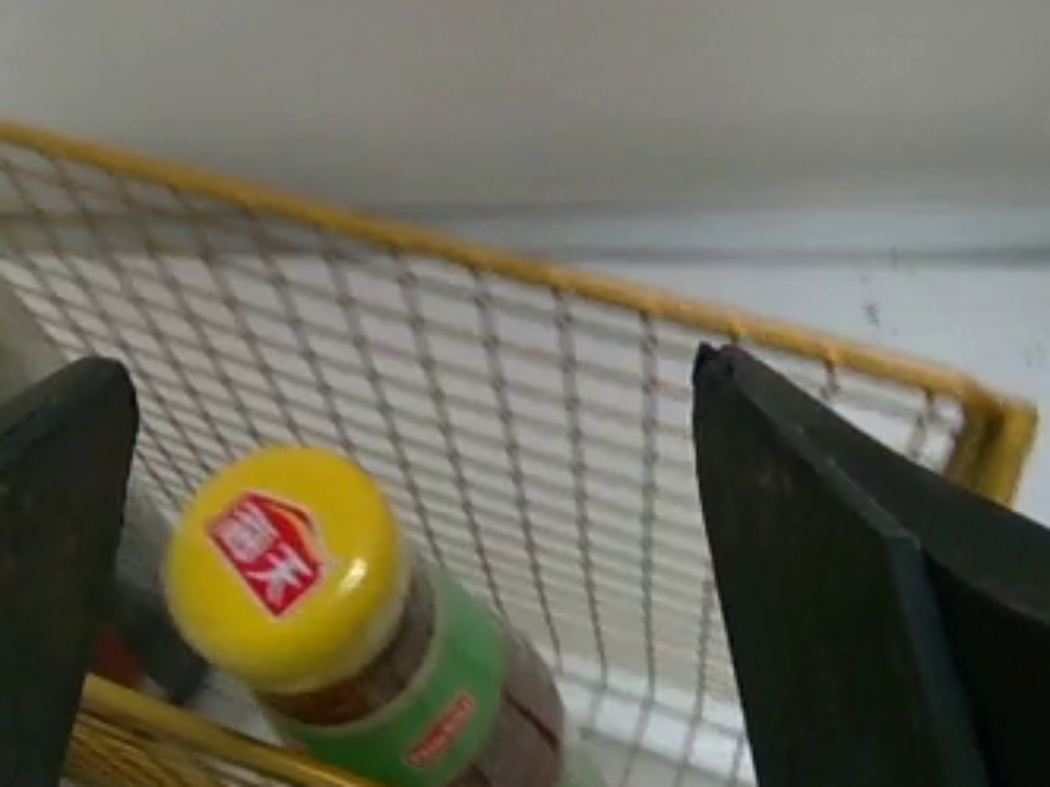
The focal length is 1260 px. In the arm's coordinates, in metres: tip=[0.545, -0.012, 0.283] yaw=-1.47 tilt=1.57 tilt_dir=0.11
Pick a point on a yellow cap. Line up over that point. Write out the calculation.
Yellow cap: at (283, 554)
Going straight down, the gripper lands at: (487, 628)
Error right in the picture ≈ -0.025 m
Error up in the picture ≈ -0.003 m
Picture right, in the arm's axes = (cos(yaw), sin(yaw)) = (cos(-1.47), sin(-1.47)) = (0.101, -0.995)
Picture up, in the arm's axes = (-sin(yaw), cos(yaw)) = (0.995, 0.101)
Move = error right × picture right + error up × picture up = -0.025 × (0.101, -0.995) + (-0.003) × (0.995, 0.101) = (-0.006, 0.025) m
Target = tip + move = (0.545, -0.012) + (-0.006, 0.025) = (0.539, 0.013) m
Length of the move = √((-0.006)² + 0.025²) = 0.026 m
Lined up before moving (within 0.02 m)? 0.026 ≥ 0.02, so no
